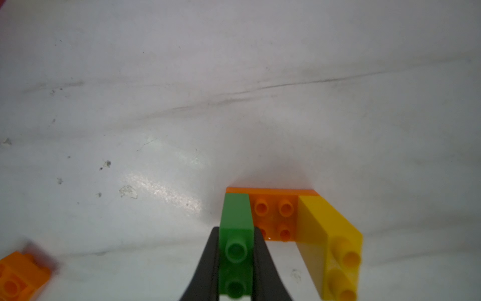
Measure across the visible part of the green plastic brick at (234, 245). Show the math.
Actual size: about 1.5 cm
Edges: (219, 245), (253, 246)
Apparent size = sqrt((253 - 219)^2 + (246 - 245)^2) = 34 px
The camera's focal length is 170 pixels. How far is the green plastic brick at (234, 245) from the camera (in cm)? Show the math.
Distance from the camera = focal length * actual size / apparent size = 170 * 1.5 / 34 = 7.5 cm
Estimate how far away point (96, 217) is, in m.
0.12
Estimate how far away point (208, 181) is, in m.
0.12
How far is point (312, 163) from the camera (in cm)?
11.8
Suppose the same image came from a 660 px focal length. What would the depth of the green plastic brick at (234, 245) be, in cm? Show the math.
Distance from the camera = focal length * actual size / apparent size = 660 * 1.5 / 34 = 29.1 cm
